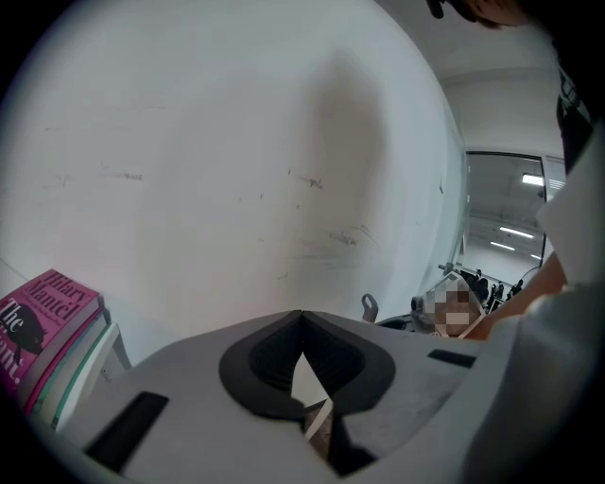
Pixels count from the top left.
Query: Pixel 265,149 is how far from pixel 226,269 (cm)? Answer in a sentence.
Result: The distance from pixel 226,269 to pixel 265,149 is 19.1 centimetres.
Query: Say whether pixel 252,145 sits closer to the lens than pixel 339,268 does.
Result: yes
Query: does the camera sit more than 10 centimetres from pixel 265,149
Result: yes
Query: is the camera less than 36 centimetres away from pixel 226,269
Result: yes
